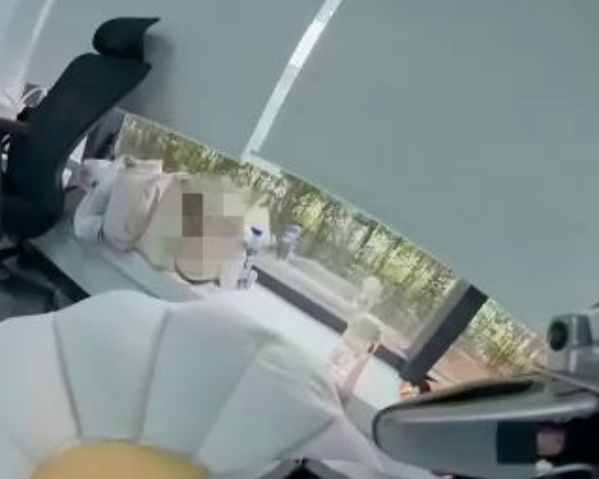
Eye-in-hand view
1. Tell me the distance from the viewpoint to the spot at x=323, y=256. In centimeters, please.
130.7 cm
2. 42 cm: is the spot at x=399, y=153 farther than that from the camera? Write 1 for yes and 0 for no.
1
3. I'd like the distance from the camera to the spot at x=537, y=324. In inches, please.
27.5 in
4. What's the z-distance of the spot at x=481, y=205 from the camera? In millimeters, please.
751 mm
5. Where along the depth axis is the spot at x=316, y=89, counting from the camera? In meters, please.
0.869 m
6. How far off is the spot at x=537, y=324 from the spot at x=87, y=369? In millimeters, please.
1212 mm
